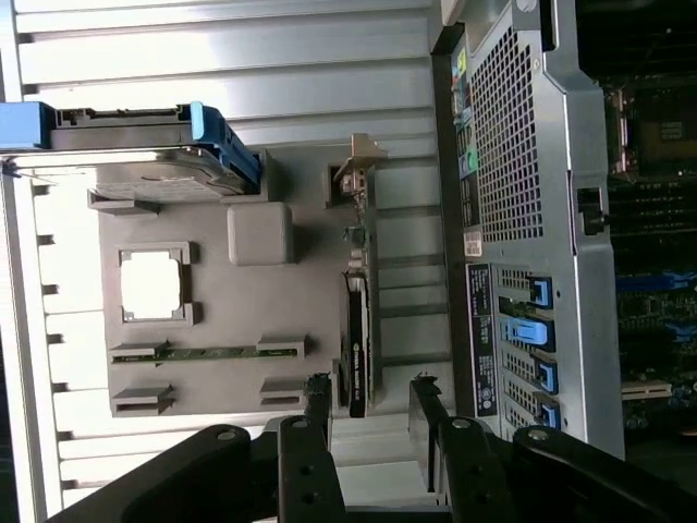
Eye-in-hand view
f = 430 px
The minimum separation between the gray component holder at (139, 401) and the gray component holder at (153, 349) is 0.023 m.
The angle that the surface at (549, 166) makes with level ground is 89°.
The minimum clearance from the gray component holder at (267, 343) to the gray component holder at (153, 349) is 0.072 m.
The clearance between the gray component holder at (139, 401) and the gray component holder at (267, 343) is 0.081 m.
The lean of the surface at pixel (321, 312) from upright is 89°.
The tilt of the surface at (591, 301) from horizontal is 1°.
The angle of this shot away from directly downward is 1°.
